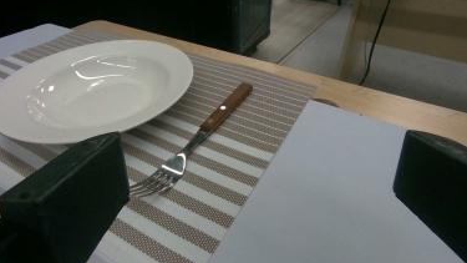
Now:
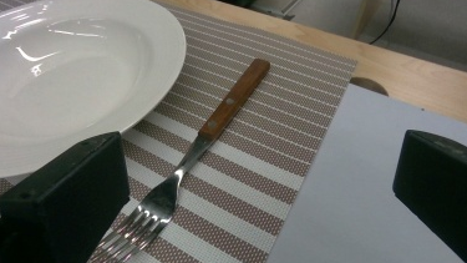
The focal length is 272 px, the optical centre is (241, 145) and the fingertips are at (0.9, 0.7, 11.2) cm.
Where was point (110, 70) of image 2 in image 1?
[137, 89]
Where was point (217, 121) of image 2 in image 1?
[213, 119]
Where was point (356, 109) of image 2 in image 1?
[314, 115]
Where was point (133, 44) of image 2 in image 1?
[155, 73]
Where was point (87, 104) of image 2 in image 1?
[121, 109]
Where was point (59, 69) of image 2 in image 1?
[101, 87]
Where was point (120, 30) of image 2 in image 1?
[147, 63]
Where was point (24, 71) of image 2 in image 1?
[78, 87]
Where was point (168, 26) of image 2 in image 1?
[181, 61]
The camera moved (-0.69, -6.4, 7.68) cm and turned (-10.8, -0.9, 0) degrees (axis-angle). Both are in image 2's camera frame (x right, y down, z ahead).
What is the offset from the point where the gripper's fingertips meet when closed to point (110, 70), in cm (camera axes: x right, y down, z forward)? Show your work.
Same point in image 1: (137, 89)
Lens distortion: small
Without the rotation = (137, 89) rotated by (10.8, 0.9, 0) degrees = (136, 33)
Parallax in y = 33 - 70 = -37 px
Pixels from centre = 33 - 145 = -112 px
Depth = (focal length · move down - pixels from centre · move ahead) / parallax = (272 · (-6.4) - (-112) · 7.68) / (-37) = (-1740.8 - (-860.16)) / (-37) = -880.64 / (-37) = 23.8 cm
Right of the camera = (x - centre x) · depth / focal length = (110 - 241) · 23.8 / 272 = -11.5 cm
Down from the camera = (y - centre y) · depth / focal length = (70 - 145) · 23.8 / 272 = -6.6 cm
From the fingertips = (right, down, depth) - fingertips = (-11.5, -6.6, 23.8) - (0.9, 0.7, 11.2) = (-12.4, -7.3, 12.6) cm
Would closing now pinch that exact spot? no
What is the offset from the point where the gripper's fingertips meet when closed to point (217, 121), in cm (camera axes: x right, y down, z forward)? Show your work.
Same point in image 1: (213, 119)
Lens distortion: small
Without the rotation = (213, 119) rotated by (10.8, 0.9, 0) degrees = (216, 66)
Parallax in y = 66 - 121 = -55 px
Pixels from centre = 66 - 145 = -79 px
Depth = (focal length · move down - pixels from centre · move ahead) / parallax = (272 · (-6.4) - (-79) · 7.68) / (-55) = (-1740.8 - (-606.72)) / (-55) = -1134.08 / (-55) = 20.6 cm
Right of the camera = (x - centre x) · depth / focal length = (217 - 241) · 20.6 / 272 = -1.8 cm
Down from the camera = (y - centre y) · depth / focal length = (121 - 145) · 20.6 / 272 = -1.8 cm
From the fingertips = (right, down, depth) - fingertips = (-1.8, -1.8, 20.6) - (0.9, 0.7, 11.2) = (-2.7, -2.5, 9.4) cm
Would closing now pinch that exact spot? no
